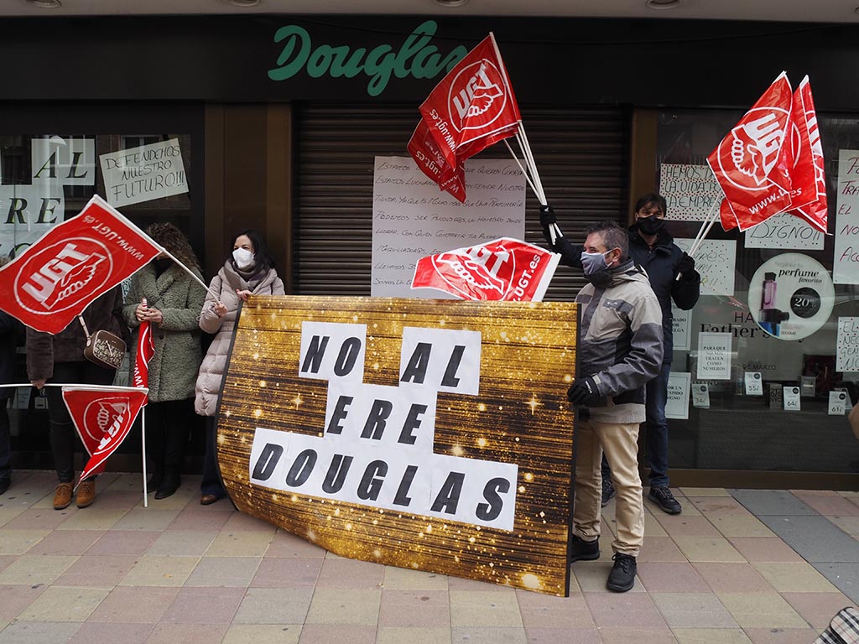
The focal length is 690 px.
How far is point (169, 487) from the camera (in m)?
4.30
